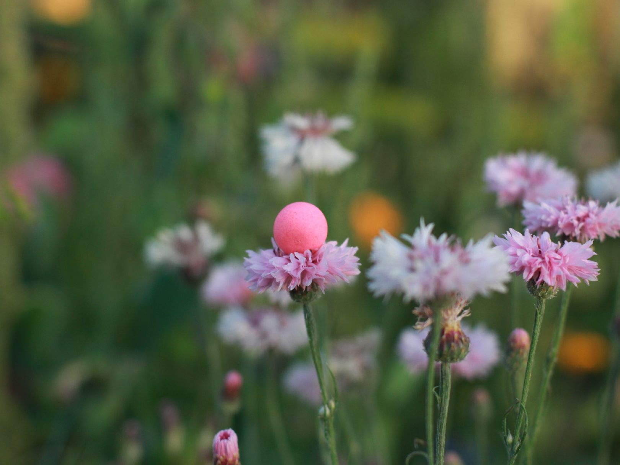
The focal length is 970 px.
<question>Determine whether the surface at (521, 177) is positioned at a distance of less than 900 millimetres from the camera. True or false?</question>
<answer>true</answer>
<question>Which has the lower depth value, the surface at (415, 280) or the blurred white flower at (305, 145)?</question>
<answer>surface at (415, 280)</answer>
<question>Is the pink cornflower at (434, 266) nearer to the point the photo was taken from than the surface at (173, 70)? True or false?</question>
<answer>true</answer>
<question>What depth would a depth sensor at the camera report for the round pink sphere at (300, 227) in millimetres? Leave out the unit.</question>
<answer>306</answer>
